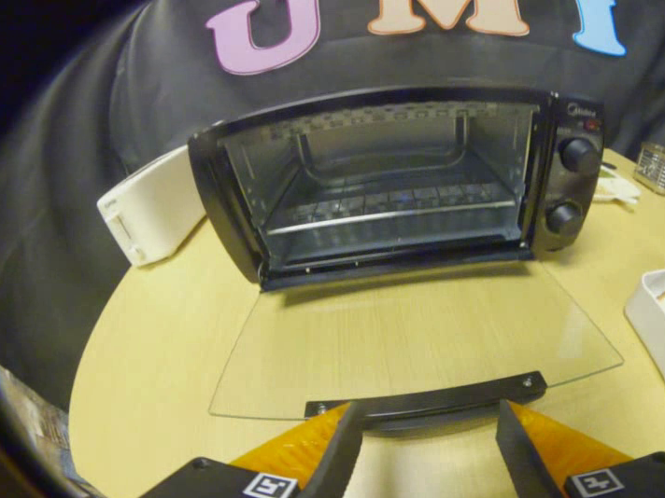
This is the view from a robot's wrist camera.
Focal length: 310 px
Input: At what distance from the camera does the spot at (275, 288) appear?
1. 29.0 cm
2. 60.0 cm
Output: 1
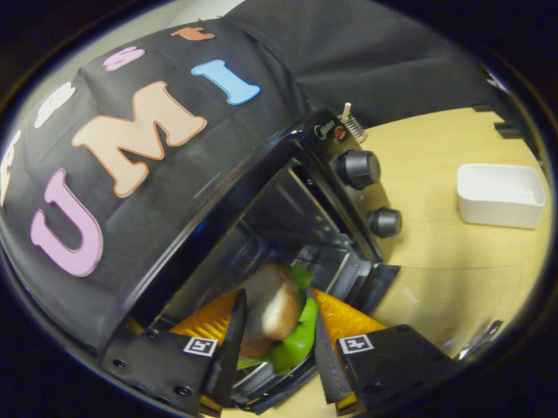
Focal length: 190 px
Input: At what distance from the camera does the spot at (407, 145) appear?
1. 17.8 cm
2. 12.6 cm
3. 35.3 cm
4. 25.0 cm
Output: 3
